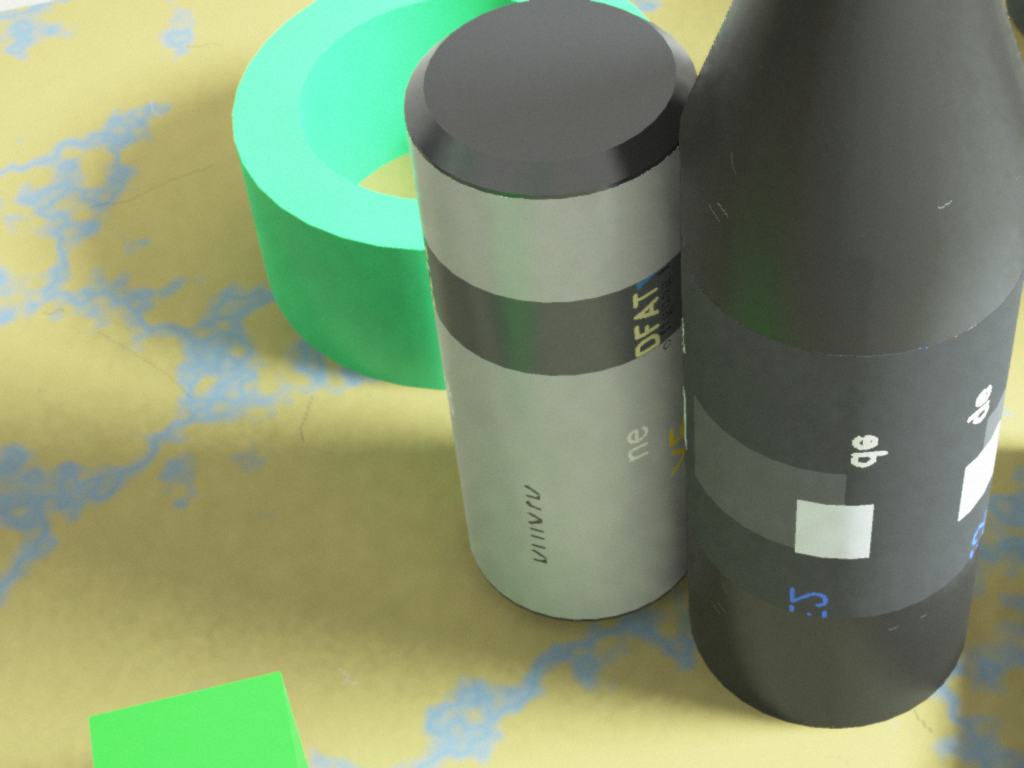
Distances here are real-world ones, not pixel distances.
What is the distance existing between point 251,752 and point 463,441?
0.254ft

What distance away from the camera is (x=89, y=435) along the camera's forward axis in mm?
487

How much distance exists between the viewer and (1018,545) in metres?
0.444

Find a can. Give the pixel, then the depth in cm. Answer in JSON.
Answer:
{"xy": [560, 296], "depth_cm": 35.9}

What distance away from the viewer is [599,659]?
432mm

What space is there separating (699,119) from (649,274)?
4.3cm

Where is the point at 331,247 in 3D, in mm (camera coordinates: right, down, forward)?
(-42, -31, 462)

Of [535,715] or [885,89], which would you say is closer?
[885,89]

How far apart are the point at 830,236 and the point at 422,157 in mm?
78

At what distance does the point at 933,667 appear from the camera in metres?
0.411

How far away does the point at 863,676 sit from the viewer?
0.402 meters

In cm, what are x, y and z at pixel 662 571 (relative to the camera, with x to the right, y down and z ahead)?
(3.2, 4.0, 43.0)

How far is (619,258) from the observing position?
35.5 cm

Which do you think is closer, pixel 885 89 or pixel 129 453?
pixel 885 89

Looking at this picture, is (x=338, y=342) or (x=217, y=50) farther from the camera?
(x=217, y=50)

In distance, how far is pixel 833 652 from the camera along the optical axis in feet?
1.298

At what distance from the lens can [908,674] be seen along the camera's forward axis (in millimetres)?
407

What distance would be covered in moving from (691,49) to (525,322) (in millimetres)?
223
